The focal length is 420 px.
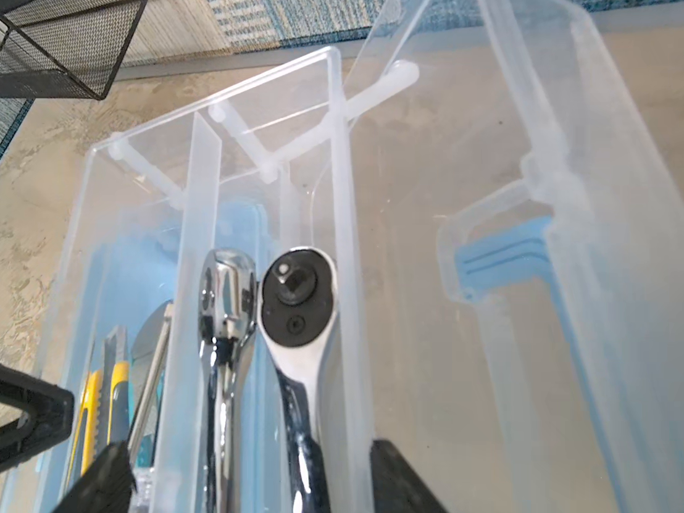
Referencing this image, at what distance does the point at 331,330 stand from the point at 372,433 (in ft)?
0.09

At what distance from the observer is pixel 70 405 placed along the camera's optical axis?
0.14 m

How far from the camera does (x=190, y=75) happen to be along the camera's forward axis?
0.45 metres

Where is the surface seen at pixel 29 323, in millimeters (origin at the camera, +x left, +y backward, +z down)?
(332, -388, 69)

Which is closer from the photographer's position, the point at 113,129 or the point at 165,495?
the point at 165,495

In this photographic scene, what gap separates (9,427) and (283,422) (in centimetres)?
10.0

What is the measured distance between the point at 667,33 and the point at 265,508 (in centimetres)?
33.5

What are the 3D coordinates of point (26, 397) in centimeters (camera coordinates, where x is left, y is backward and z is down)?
(11.0, -12.9, 4.7)

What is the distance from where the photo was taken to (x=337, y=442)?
11.3 centimetres

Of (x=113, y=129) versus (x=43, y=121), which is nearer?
(x=113, y=129)

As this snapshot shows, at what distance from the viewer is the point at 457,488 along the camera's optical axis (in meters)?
0.23

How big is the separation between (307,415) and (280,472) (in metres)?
0.02

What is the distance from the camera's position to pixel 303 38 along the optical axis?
0.42 meters

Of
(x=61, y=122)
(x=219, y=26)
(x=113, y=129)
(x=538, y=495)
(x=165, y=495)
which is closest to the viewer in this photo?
(x=165, y=495)

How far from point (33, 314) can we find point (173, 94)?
0.916 ft

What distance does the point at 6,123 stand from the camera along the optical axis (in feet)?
2.01

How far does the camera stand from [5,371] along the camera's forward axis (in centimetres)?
12.3

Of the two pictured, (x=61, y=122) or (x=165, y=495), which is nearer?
(x=165, y=495)

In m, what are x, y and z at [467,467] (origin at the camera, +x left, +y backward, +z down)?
(-0.060, -0.237, 0.099)

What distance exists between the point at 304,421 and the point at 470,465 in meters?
0.15

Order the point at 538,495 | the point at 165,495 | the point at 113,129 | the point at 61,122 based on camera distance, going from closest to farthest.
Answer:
the point at 165,495 → the point at 538,495 → the point at 113,129 → the point at 61,122

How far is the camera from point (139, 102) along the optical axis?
1.537ft

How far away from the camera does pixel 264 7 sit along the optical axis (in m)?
0.40
